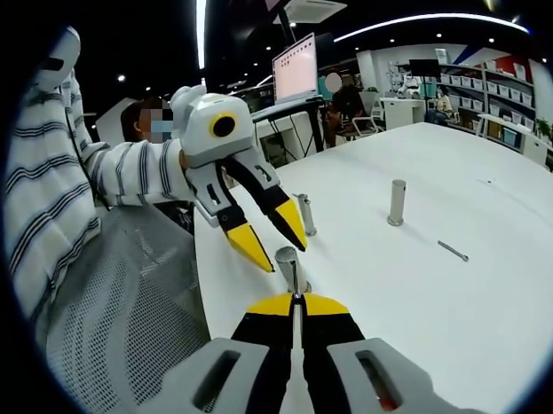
### Find the distance between the upright metal pin located at column 289, row 269 and the camera. No need to be exact.
6 inches

### Find the distance between point column 427, row 96 and the camera. No need to be exact.
87 inches

### Find the distance between point column 340, row 106 and the camera. No need to be exact.
77 inches

### Find the distance between point column 236, row 83 and the camera. No need to be exact.
183 inches

### Find the distance between point column 134, row 173 and the camera. No need to be exact.
9 inches

### Find the distance between point column 318, row 85 and the camera. No need to be exact.
20 inches

### Please estimate how far point column 236, row 83 lies from the upright metal pin located at column 289, row 269. No need to be exact.
235 inches

### Can you tell how far point column 390, row 142 is from the camera? No need to be exact.
21 inches

